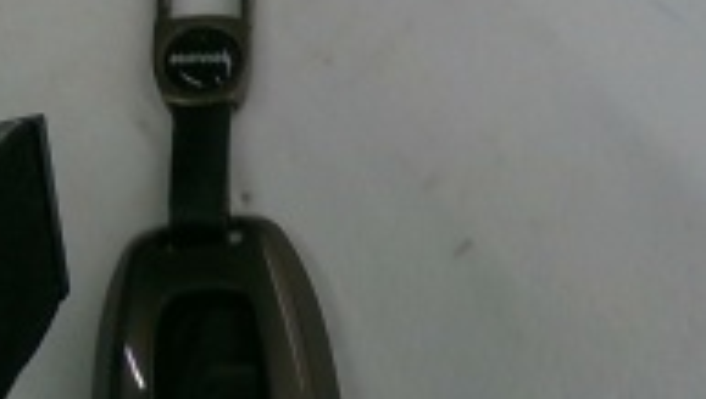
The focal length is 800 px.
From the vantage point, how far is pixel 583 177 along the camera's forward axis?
166mm

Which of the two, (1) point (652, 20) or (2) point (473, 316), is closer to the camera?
(2) point (473, 316)

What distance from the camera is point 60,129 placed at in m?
0.162

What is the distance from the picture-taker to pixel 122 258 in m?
0.142

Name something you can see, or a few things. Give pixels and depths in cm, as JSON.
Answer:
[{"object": "dark metallic key fob", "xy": [221, 378], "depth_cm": 13.6}]

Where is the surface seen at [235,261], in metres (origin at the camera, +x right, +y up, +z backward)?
(-0.020, -0.010, -0.139)

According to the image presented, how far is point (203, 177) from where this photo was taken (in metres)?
0.149

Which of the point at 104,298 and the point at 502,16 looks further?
the point at 502,16

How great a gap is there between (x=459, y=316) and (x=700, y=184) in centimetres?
5.9

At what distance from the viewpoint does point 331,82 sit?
16.9 cm

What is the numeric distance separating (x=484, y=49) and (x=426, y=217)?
0.135 feet

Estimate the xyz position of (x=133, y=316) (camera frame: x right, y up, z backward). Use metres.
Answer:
(-0.036, -0.019, -0.134)

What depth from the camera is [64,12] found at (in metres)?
0.170

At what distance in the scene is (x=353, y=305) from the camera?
0.155 m

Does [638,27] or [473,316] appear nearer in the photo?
[473,316]

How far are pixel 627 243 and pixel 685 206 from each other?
1.6 cm

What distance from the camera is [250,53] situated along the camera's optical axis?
17.0cm

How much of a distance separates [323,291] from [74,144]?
0.059 m
